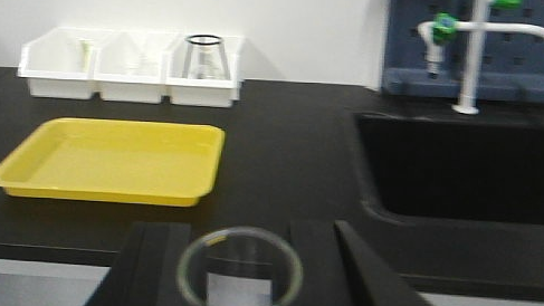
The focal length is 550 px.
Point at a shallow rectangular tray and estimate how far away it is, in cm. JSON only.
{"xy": [159, 163], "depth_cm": 94.3}
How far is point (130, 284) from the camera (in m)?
0.098
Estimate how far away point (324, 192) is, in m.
0.860
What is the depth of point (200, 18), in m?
1.354
